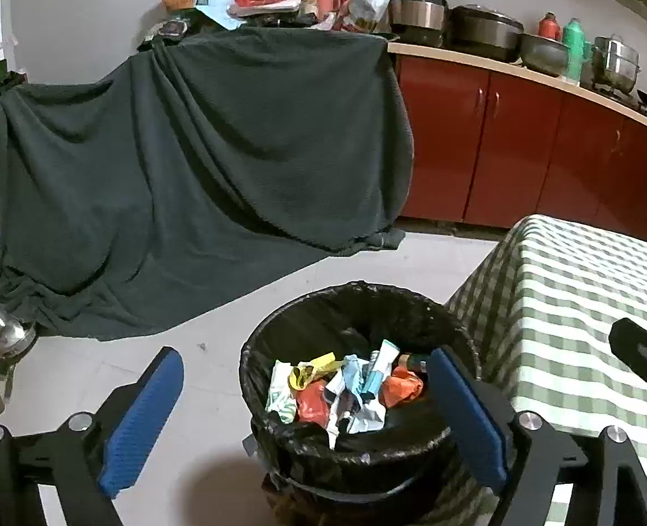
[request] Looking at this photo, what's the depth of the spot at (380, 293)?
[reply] 39.3cm
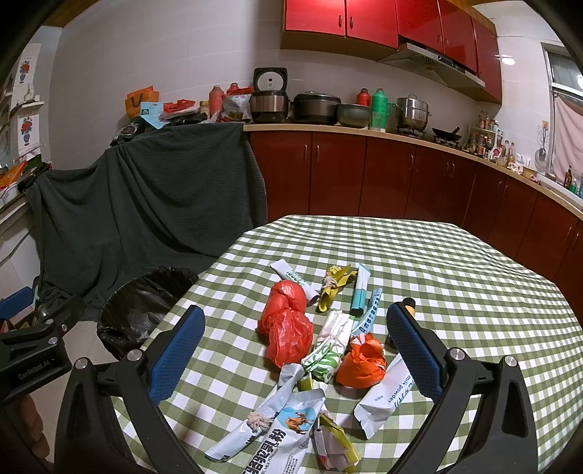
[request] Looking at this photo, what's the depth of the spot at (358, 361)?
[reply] 16.0cm
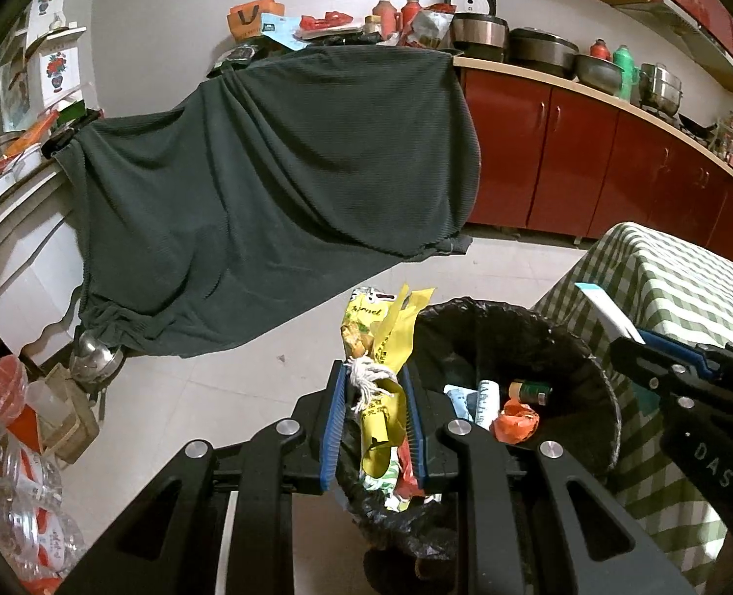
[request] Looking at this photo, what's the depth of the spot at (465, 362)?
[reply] 29.4cm
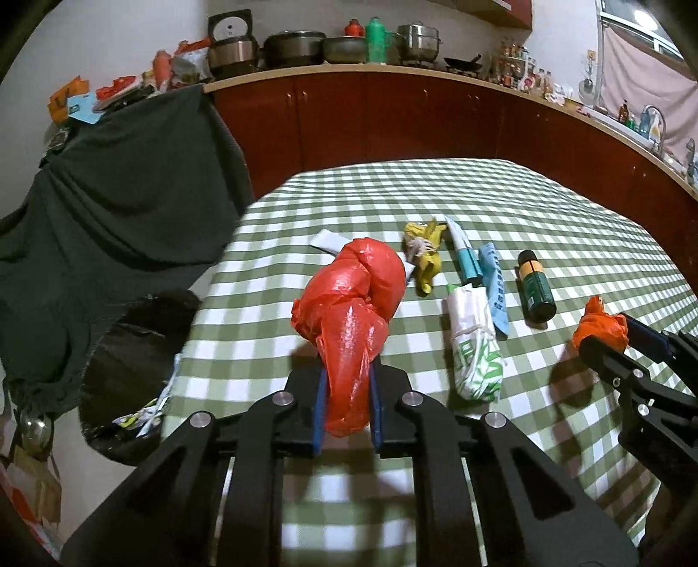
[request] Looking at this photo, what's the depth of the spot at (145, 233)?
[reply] 97.9cm
